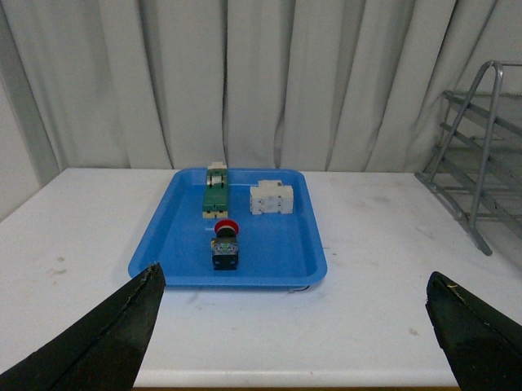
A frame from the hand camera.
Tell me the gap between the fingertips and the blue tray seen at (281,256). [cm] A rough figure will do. 39 cm
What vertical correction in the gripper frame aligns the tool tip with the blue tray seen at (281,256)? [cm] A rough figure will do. down 25 cm
